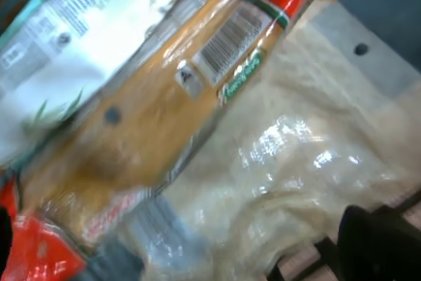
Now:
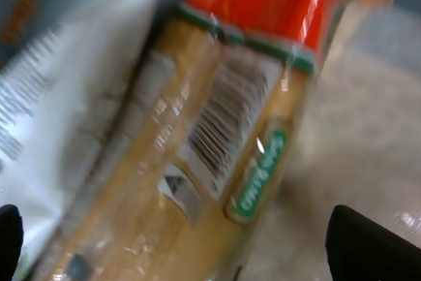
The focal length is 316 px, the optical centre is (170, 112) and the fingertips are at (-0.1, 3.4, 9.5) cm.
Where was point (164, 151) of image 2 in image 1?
[183, 55]
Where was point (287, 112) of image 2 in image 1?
[266, 46]
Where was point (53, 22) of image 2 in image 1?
out of view
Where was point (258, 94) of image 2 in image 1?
[255, 32]
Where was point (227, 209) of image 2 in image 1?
[219, 93]
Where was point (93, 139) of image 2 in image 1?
[143, 35]
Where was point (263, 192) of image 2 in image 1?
[240, 87]
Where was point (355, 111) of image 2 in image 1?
[300, 64]
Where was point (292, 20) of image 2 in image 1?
out of view
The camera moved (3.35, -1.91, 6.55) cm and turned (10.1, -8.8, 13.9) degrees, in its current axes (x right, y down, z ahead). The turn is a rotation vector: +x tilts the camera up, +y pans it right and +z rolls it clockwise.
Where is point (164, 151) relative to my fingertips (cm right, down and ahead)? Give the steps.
Match in image 1: (183, 55)
Lens distortion: small
Without the rotation = (183, 55) rotated by (-10.1, 8.8, -13.9) degrees = (224, 103)
Parallax in x = 224 - 164 = 60 px
Pixels from centre = 224 - 170 = 54 px
Depth = (focal length * move right - pixels from centre * move ahead) / parallax = (316 * 3.35 - 54 * 6.55) / 60 = (1058.6 - 353.7) / 60 = 704.9 / 60 = 11.7 cm
Right of the camera = (x - centre x) * depth / focal length = (164 - 170) * 11.7 / 316 = -0.2 cm
Down from the camera = (y - centre y) * depth / focal length = (151 - 112) * 11.7 / 316 = 1.4 cm
From the fingertips = (right, down, depth) - fingertips = (-0.2, 1.4, 11.7) - (-0.1, 3.4, 9.5) = (-0.1, -2.0, 2.2) cm
Between the fingers? no
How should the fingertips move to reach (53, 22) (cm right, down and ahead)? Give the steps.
Match in image 1: out of view, so can't triangulate
Estimated depth ~ 15.6 cm
Right of the camera = (x - centre x) * depth / focal length = (53 - 170) * 15.6 / 316 = -5.8 cm
Down from the camera = (y - centre y) * depth / focal length = (22 - 112) * 15.6 / 316 = -4.4 cm
From the fingertips = (right, down, depth) - fingertips = (-5.8, -4.4, 15.6) - (-0.1, 3.4, 9.5) = (-5.7, -7.8, 6.1) cm
Between the fingers? no
